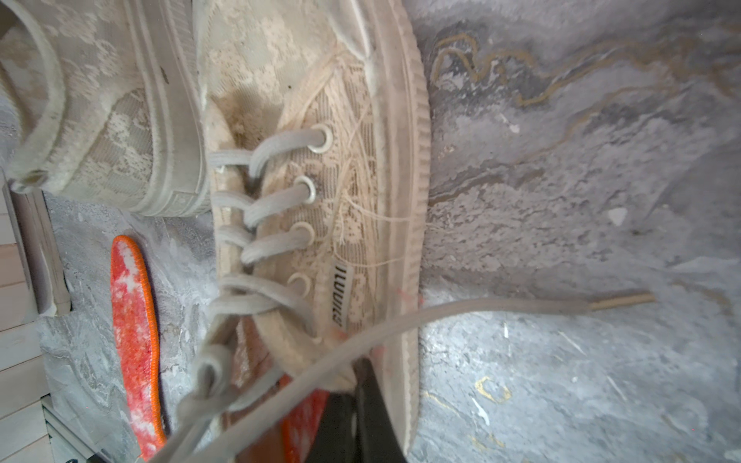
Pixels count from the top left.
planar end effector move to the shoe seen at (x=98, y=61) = left by 12.3 centimetres and up by 9.9 centimetres
